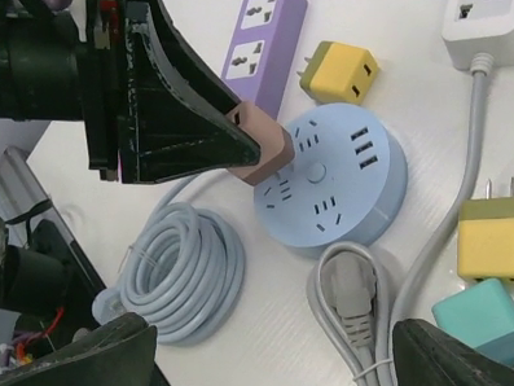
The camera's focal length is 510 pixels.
**Would the horizontal pixel coordinate of the centre be smaller than that of the round blue power strip? Format: JSON**
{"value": "yes"}

**In OpenGL-style texture coordinates with v = 0 at the bottom of the image, which has the greater v, the teal plug or the yellow charger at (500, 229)? Format: JSON**
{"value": "the yellow charger"}

**If a vertical line through the gripper splits the frame and I delete the piece holding the teal plug, is it the right or left piece that gets deleted? Format: JSON**
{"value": "right"}

**Which direction should the round blue power strip be nudged, left or right, to bring it sideways toward the yellow charger in the picture? Format: JSON**
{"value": "right"}

**If the teal plug were pushed directly away from the centre of the photo, which way would it move in the image, right or left? Format: JSON**
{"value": "right"}

**Which vertical line of a 3x3 composition grid lies farther from the yellow charger: left or right? Format: JSON**
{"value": "left"}

